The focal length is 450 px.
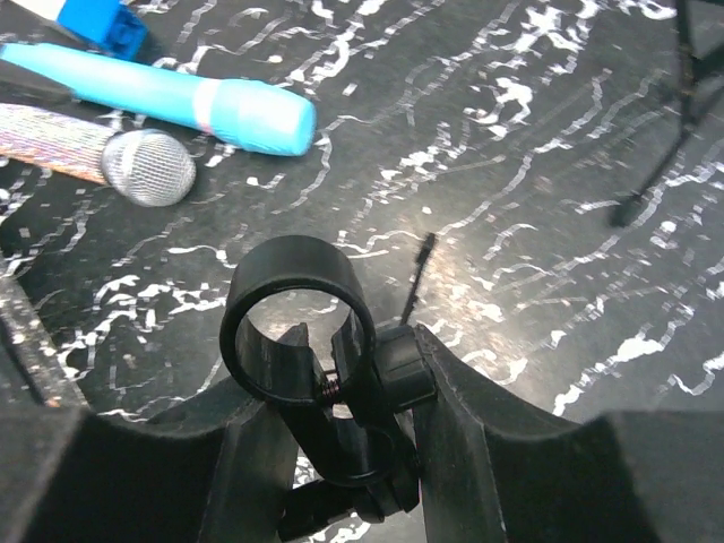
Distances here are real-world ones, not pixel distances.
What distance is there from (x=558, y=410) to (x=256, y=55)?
329mm

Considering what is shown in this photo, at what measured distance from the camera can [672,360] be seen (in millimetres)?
295

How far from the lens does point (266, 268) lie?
0.295 ft

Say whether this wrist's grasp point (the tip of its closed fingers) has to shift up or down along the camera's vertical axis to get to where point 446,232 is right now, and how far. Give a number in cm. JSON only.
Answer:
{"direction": "up", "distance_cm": 5.0}

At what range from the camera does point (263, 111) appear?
27.7 centimetres

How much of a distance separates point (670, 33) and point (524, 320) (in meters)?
0.219

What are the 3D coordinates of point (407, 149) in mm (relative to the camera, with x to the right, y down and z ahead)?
(32, -89, 312)

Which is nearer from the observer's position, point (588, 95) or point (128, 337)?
point (588, 95)

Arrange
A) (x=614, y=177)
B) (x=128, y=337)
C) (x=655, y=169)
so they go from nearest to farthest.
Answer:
(x=655, y=169) < (x=614, y=177) < (x=128, y=337)

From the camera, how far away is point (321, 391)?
0.104 m

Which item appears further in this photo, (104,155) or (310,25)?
(310,25)

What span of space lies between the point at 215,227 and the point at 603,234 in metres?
0.272

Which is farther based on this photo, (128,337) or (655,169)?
(128,337)

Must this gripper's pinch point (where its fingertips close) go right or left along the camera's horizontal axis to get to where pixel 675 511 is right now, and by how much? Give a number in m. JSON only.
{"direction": "right", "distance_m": 0.023}

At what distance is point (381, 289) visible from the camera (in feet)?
1.023

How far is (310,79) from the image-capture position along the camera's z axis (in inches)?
12.52

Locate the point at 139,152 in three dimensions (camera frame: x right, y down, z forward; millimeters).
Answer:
(-139, -77, 275)

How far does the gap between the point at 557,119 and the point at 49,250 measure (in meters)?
0.383

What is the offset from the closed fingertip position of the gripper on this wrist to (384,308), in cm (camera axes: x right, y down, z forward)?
(1.6, 0.3, 16.2)

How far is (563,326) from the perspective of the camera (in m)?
0.301

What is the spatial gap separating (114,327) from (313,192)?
0.179 m

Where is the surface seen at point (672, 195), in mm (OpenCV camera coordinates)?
(210, -55, 297)

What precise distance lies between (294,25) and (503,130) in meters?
0.169

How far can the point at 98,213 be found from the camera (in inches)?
12.98

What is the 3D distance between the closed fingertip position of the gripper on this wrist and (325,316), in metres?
0.168

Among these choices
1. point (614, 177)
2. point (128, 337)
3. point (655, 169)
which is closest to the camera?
point (655, 169)

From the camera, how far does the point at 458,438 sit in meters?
0.071
